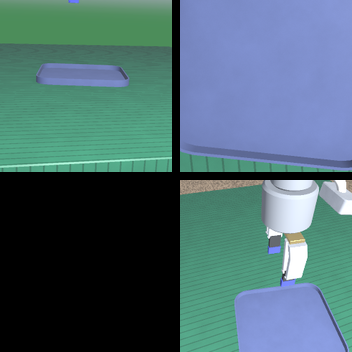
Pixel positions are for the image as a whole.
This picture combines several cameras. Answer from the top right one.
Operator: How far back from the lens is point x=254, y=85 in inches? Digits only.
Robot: 14.2
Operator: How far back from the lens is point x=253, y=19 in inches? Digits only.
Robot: 13.4
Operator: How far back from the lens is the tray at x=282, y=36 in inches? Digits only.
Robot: 13.6
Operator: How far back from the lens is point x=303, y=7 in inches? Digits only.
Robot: 13.2
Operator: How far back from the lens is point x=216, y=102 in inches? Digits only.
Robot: 14.4
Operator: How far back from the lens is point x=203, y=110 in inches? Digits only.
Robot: 14.5
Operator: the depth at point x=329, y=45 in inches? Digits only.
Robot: 13.7
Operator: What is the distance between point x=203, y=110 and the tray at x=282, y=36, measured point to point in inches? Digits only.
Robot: 4.9
